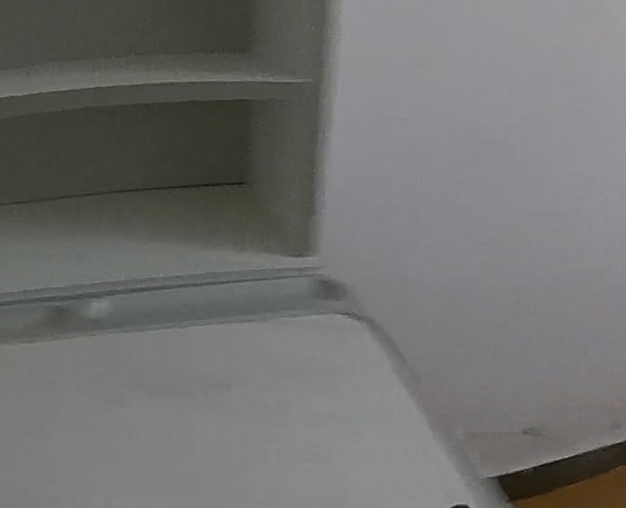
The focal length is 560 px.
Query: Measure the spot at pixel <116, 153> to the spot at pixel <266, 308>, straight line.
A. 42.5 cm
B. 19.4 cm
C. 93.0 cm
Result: B. 19.4 cm
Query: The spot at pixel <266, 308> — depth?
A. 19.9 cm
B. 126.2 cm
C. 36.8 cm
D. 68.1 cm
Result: C. 36.8 cm
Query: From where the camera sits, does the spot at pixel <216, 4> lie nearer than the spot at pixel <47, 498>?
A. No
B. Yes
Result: A. No
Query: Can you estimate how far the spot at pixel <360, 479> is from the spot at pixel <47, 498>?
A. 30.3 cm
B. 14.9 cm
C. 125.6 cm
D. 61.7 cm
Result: B. 14.9 cm
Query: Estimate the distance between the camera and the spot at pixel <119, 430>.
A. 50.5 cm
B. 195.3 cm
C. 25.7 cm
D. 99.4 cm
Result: C. 25.7 cm
